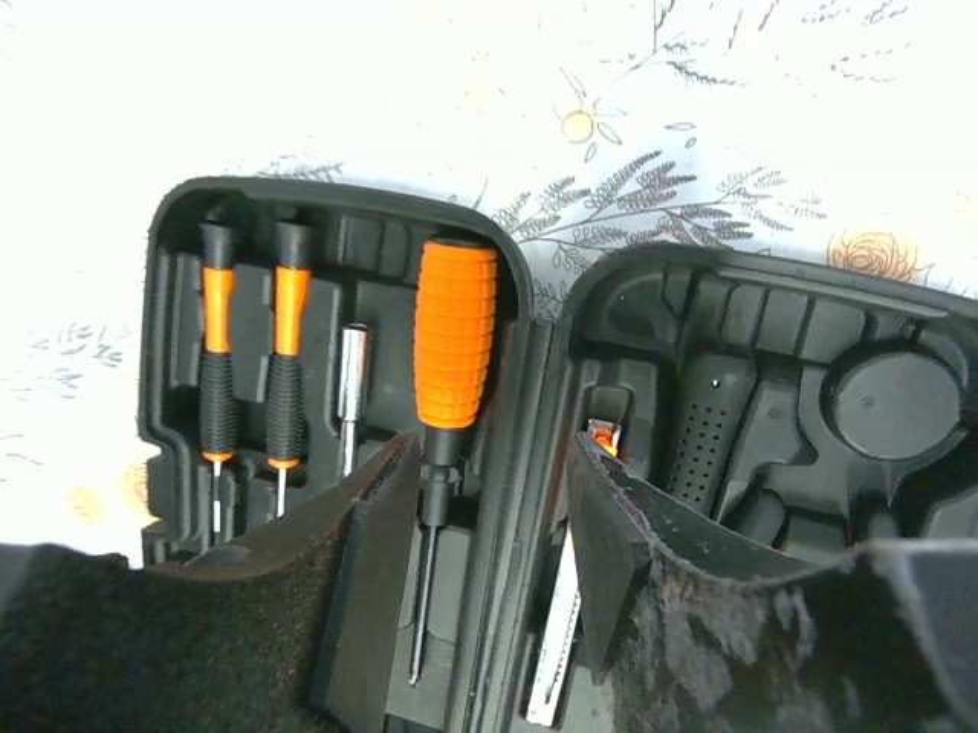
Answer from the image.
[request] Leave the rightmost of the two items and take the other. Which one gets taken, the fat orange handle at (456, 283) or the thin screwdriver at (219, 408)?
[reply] the thin screwdriver
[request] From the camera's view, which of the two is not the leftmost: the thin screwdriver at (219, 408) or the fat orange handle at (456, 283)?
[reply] the fat orange handle
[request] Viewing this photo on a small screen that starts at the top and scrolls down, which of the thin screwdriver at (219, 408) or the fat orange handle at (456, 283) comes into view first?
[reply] the fat orange handle
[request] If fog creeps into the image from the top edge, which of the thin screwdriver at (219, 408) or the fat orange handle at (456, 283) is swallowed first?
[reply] the fat orange handle
